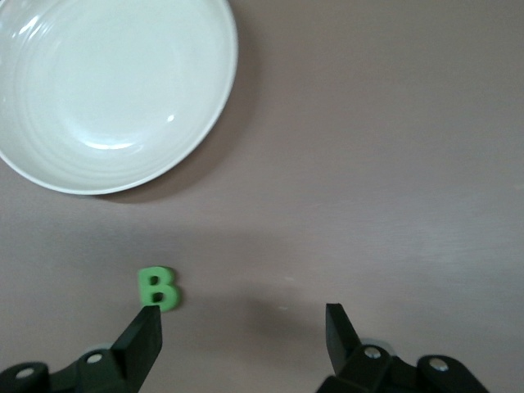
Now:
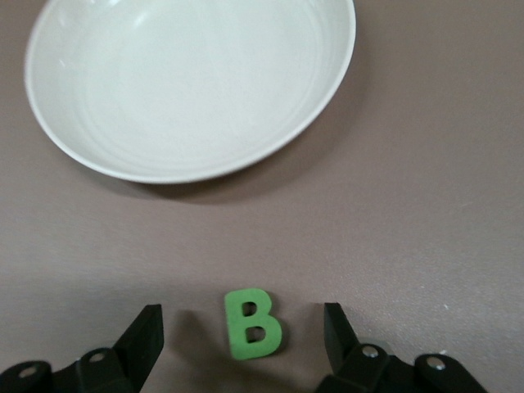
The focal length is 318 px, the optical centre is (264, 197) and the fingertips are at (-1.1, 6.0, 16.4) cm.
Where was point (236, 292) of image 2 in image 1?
[145, 270]
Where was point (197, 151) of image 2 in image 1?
[120, 161]
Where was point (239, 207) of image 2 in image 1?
[155, 205]
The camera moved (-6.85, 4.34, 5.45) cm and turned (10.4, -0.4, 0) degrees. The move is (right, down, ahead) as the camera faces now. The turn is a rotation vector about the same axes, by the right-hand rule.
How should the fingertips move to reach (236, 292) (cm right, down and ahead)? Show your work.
In image 1: (145, 270)
Lens distortion: small
With the camera's turn undone = (145, 270) rotated by (-10.4, 0.4, 0) degrees = (140, 334)
Parallax in x = 140 - 236 = -96 px
Pixels from centre = 140 - 264 = -124 px
Depth = (focal length · move right - pixels from centre · move ahead) / parallax = (318 · (-6.85) - (-124) · 5.45) / (-96) = (-2178.3 - (-675.8)) / (-96) = -1502.5 / (-96) = 15.7 cm
Right of the camera = (x - centre x) · depth / focal length = (236 - 264) · 15.7 / 318 = -1.4 cm
Down from the camera = (y - centre y) · depth / focal length = (292 - 197) · 15.7 / 318 = 4.7 cm
From the fingertips = (right, down, depth) - fingertips = (-1.4, 4.7, 15.7) - (-1.1, 6.0, 16.4) = (-0.3, -1.3, -0.7) cm
Would the fingertips close on that exact spot? maybe
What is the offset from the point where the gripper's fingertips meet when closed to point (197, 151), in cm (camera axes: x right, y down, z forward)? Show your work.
In image 1: (120, 161)
Lens distortion: small
With the camera's turn undone = (120, 161) rotated by (-10.4, 0.4, 0) degrees = (123, 219)
Parallax in x = 123 - 197 = -74 px
Pixels from centre = 123 - 264 = -141 px
Depth = (focal length · move right - pixels from centre · move ahead) / parallax = (318 · (-6.85) - (-141) · 5.45) / (-74) = (-2178.3 - (-768.45)) / (-74) = -1409.85 / (-74) = 19.1 cm
Right of the camera = (x - centre x) · depth / focal length = (197 - 264) · 19.1 / 318 = -4.0 cm
Down from the camera = (y - centre y) · depth / focal length = (151 - 197) · 19.1 / 318 = -2.8 cm
From the fingertips = (right, down, depth) - fingertips = (-4.0, -2.8, 19.1) - (-1.1, 6.0, 16.4) = (-2.9, -8.8, 2.7) cm
Would the fingertips close on that exact spot? no
